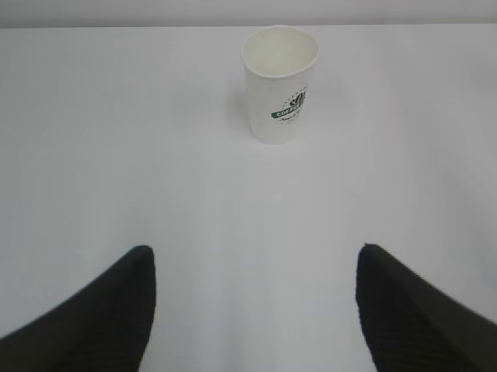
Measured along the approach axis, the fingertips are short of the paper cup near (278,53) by 37 cm.
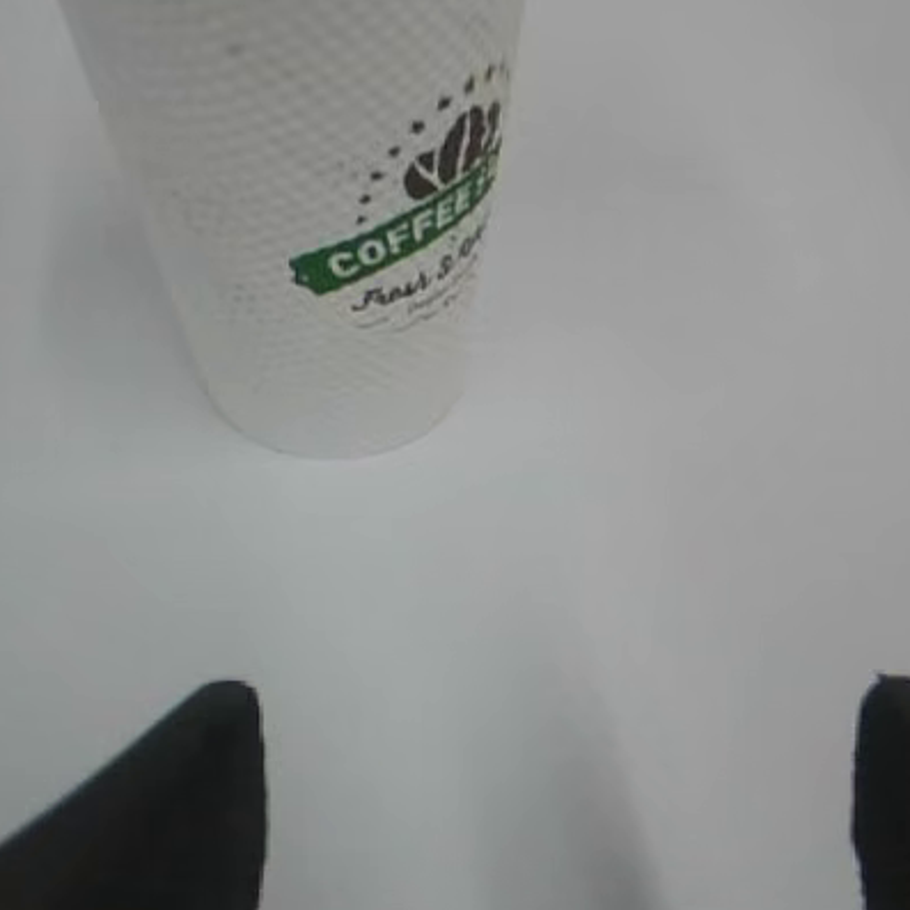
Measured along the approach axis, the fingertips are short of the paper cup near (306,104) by 7 cm.
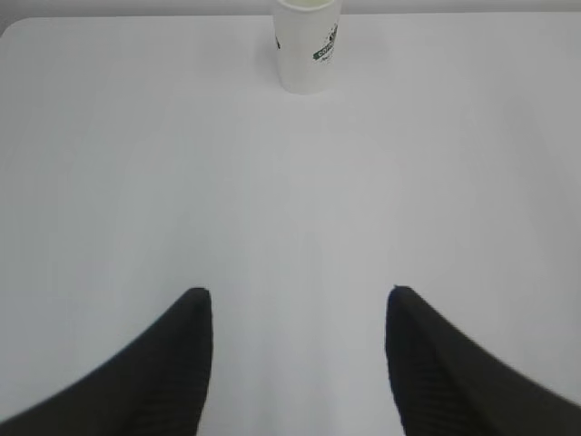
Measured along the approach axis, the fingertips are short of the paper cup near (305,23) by 37 cm.
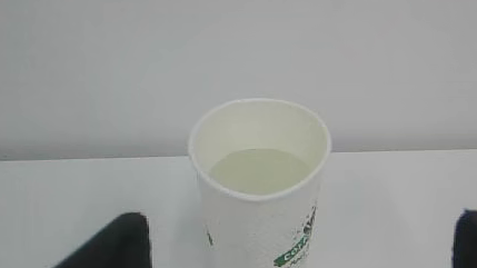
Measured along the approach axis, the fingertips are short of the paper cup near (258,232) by 14 cm.
